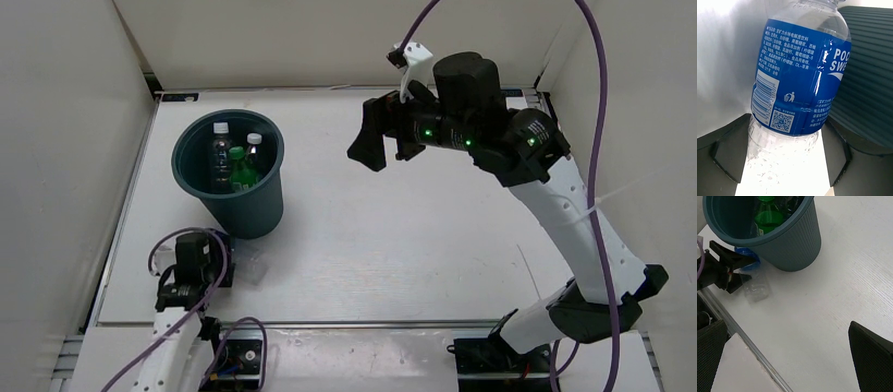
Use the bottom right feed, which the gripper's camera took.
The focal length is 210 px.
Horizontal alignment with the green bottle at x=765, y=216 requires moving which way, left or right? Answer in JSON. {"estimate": "left"}
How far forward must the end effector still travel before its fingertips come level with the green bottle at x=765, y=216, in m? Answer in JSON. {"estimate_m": 0.312}
